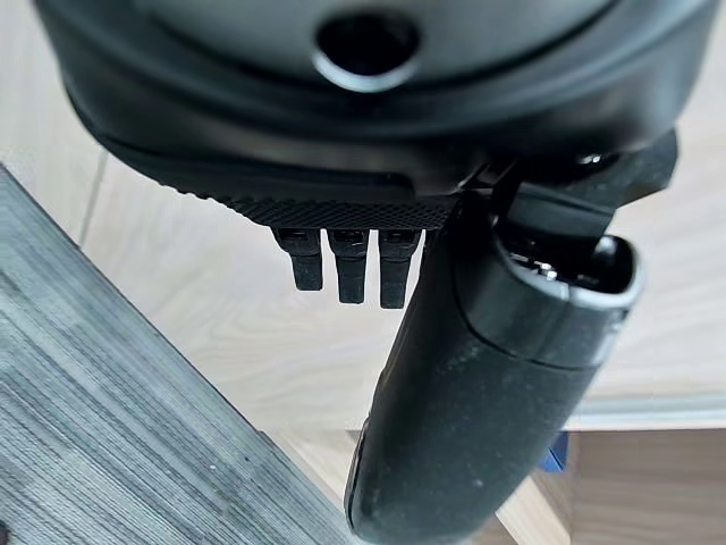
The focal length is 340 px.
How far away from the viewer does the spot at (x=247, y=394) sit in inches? 25 inches.
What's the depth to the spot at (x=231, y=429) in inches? 26 inches.
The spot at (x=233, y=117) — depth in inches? 2 inches.
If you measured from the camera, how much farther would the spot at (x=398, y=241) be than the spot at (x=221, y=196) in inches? 2 inches.
